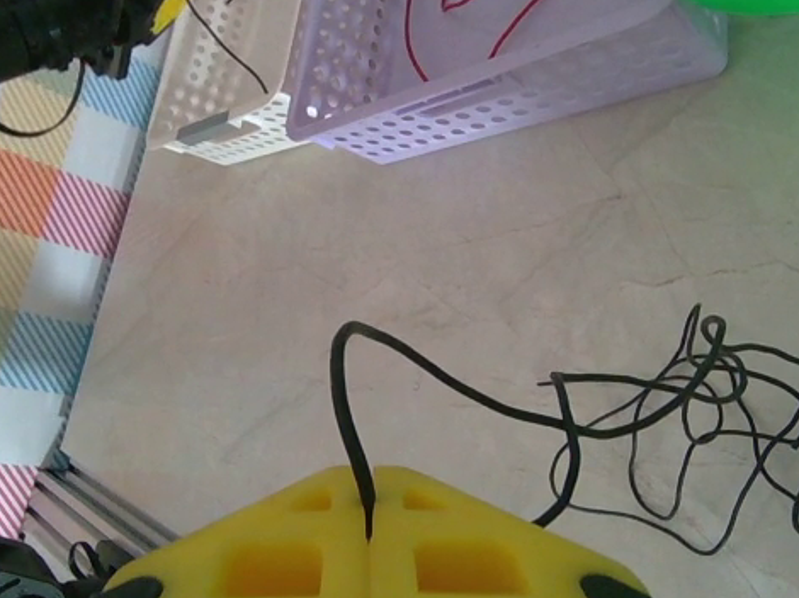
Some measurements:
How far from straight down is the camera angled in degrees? 45
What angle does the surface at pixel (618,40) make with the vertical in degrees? 14
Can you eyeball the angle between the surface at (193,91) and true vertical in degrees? 2
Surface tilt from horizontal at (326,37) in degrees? 88
